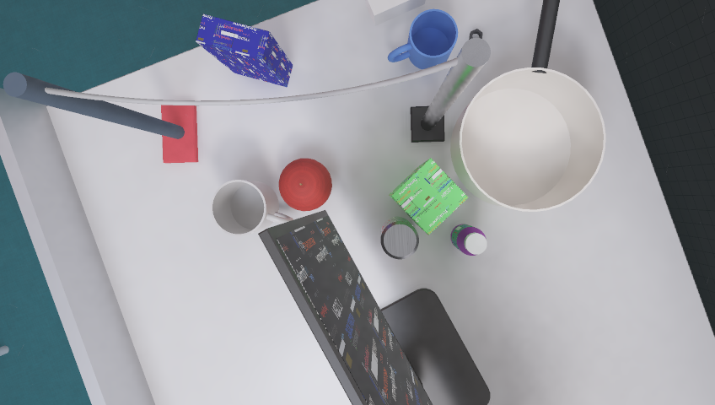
Is the can located at (399, 238) nearer to the camera than the mug located at (245, 207), or the other way round?
A. the can
B. the mug
A. the can
Depth of the spot at pixel (163, 203) from the viewer?
A. 18.4 inches
B. 32.8 inches
B. 32.8 inches
Figure out whether the spot at pixel (260, 358) or the box located at (428, 196) is nearer the camera.
A. the box located at (428, 196)
B. the spot at pixel (260, 358)
A. the box located at (428, 196)
what depth is the spot at pixel (449, 168) at
A. 61.4 inches
B. 31.8 inches
B. 31.8 inches
how far between the bottle located at (469, 240) and the mug located at (245, 207)
A. 10.1 inches
B. 14.4 inches
B. 14.4 inches
Can you tell how far the bottle located at (469, 240) is from the camera?
A. 27.6 inches
B. 17.1 inches
A. 27.6 inches
Compute the depth of the spot at pixel (440, 52) in camera coordinates.
A. 104.1 inches
B. 47.0 inches
C. 69.9 inches
D. 31.5 inches
D. 31.5 inches
